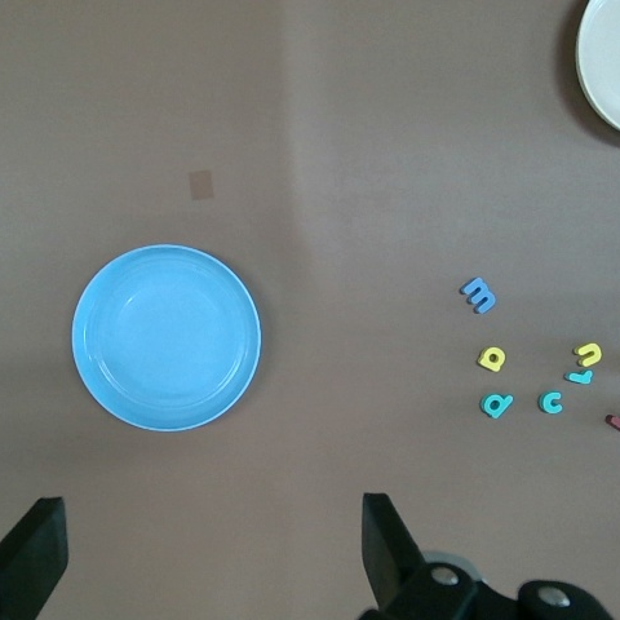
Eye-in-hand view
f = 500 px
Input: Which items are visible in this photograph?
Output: Two plates, several small colourful letter-like pieces, and gripper parts.
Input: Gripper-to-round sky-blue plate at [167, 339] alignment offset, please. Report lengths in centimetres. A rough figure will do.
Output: left: 8 cm / up: 0 cm
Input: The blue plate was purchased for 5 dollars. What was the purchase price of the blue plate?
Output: The blue plate was purchased for 5 dollars.
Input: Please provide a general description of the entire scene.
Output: The photograph shows a plain brownish-grey surface with a blue plate on the left and part of a white dish at the upper right corner. Several small blue, yellow, turquoise and reddish pieces, some shaped like letters, are scattered on the right. Black gripper parts are visible along the bottom edge.
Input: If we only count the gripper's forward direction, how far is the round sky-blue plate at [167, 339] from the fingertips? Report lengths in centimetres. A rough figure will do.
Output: 38 cm
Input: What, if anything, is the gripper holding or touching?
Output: Nothing visible.
